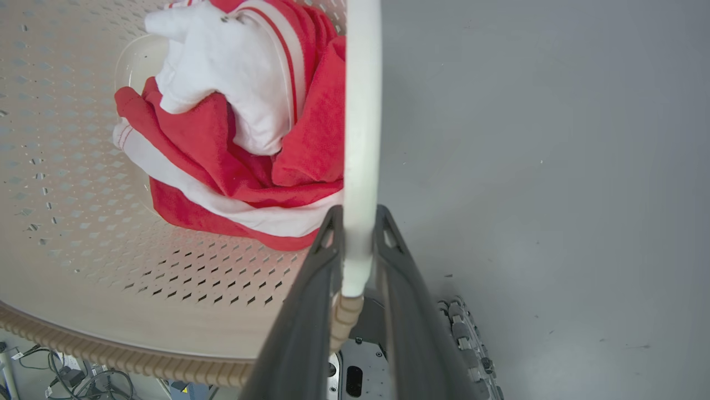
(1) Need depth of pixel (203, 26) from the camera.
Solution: About 6.3 inches.
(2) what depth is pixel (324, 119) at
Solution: Close to 6.8 inches.
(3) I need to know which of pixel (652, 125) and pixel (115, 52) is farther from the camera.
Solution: The farther one is pixel (652, 125).
